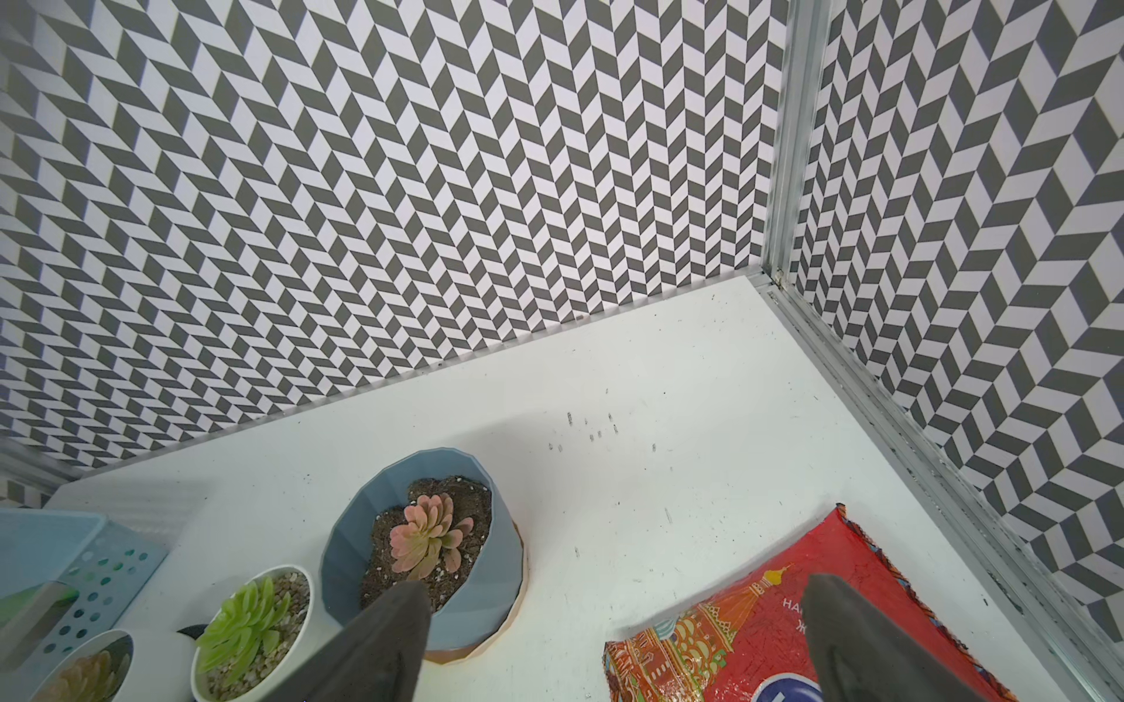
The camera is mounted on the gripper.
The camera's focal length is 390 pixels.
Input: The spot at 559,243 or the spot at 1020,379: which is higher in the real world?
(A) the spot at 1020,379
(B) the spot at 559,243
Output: (B) the spot at 559,243
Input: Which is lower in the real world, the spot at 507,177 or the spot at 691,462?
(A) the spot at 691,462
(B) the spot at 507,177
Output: (A) the spot at 691,462
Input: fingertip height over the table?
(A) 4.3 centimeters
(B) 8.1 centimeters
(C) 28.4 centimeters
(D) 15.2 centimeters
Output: (C) 28.4 centimeters
